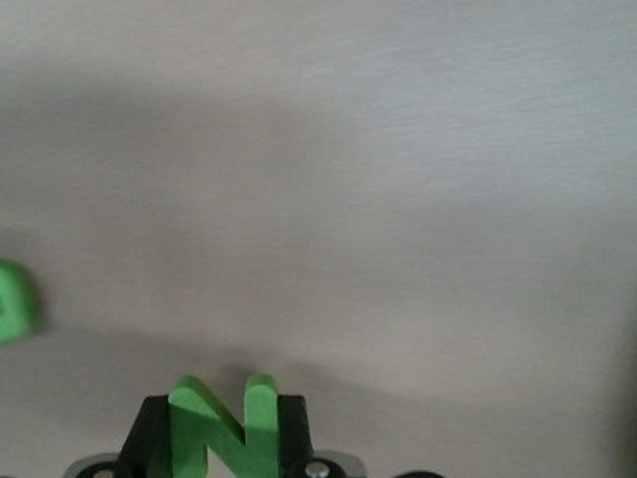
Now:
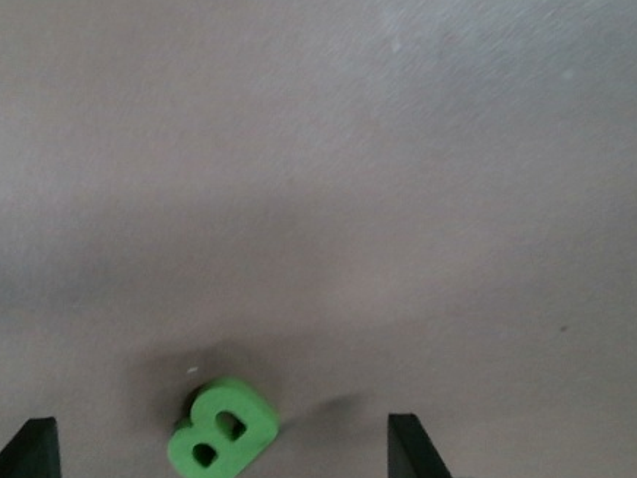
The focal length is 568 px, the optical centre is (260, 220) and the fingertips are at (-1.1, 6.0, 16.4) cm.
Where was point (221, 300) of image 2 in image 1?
[43, 193]
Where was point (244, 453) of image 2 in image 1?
out of view
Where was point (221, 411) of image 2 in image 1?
out of view
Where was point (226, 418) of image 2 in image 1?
out of view
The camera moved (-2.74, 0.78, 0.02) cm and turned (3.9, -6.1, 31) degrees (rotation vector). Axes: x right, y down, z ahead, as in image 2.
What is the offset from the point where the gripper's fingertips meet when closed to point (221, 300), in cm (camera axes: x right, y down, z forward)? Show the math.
Same point in image 1: (43, 193)
Lens distortion: small
Without the rotation = (43, 193) rotated by (-3.9, 6.1, -31) degrees = (133, 327)
Parallax in x = 133 − 221 = -88 px
Pixels from centre = 133 − 260 = -127 px
Depth = (focal length × move right − pixels from centre × move ahead) / parallax = (568 × (-2.74) − (-127) × 0.02) / (-88) = (-1556.32 − (-2.54)) / (-88) = -1553.78 / (-88) = 17.7 cm
Right of the camera = (x − centre x) × depth / focal length = (221 − 260) × 17.7 / 568 = -1.2 cm
Down from the camera = (y − centre y) × depth / focal length = (300 − 220) × 17.7 / 568 = 2.5 cm
Offset = (right, down, depth) − fingertips = (-1.2, 2.5, 17.7) − (-1.1, 6.0, 16.4) = (-0.1, -3.5, 1.3) cm
If I closed now, would that point be between the fingertips? no
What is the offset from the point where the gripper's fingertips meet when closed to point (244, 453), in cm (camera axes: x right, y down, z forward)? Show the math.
Same point in image 1: out of view, so can't triangulate
Estimated depth ≈ 16.6 cm
Right of the camera = (x − centre x) × depth / focal length = (244 − 260) × 16.6 / 568 = -0.5 cm
Down from the camera = (y − centre y) × depth / focal length = (453 − 220) × 16.6 / 568 = 6.8 cm
Offset = (right, down, depth) − fingertips = (-0.5, 6.8, 16.6) − (-1.1, 6.0, 16.4) = (0.6, 0.8, 0.2) cm
If I closed now, would that point be between the fingertips? yes
